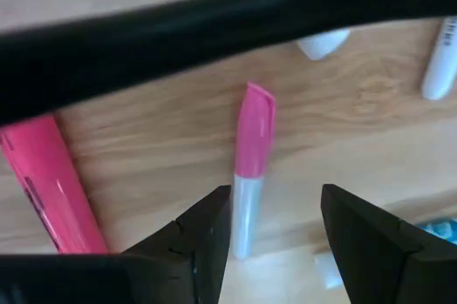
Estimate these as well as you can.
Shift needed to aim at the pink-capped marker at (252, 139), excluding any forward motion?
0.011 m to the left, 0.020 m up
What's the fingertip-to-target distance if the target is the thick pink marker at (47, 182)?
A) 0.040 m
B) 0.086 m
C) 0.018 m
B
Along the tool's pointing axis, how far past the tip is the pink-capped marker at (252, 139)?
0.013 m
